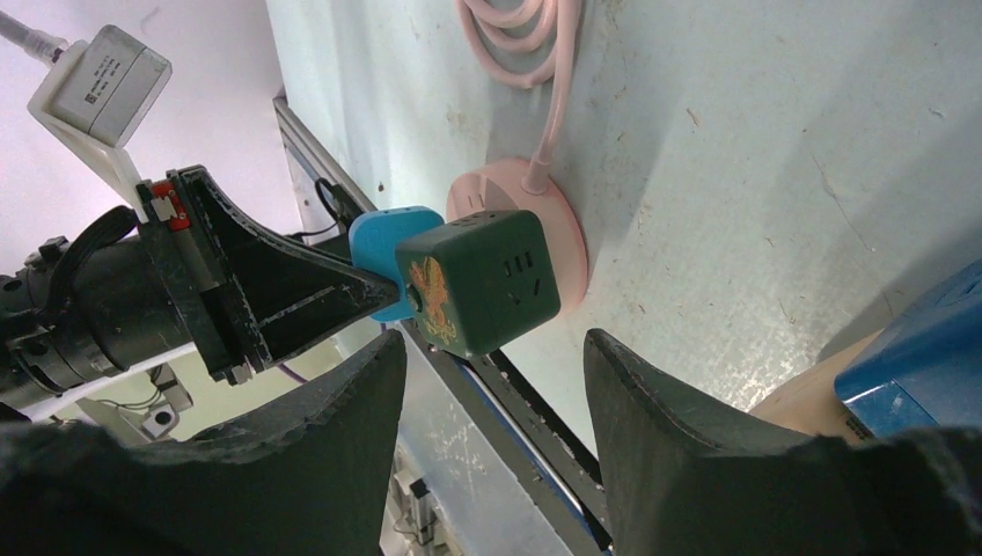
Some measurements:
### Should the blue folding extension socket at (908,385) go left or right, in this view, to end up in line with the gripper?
left

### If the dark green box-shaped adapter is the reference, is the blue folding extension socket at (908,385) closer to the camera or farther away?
closer

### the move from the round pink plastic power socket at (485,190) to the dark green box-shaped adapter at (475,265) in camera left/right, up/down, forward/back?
left by 0 cm, down by 4 cm and back by 5 cm

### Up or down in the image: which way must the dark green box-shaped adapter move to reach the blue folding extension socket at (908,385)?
down

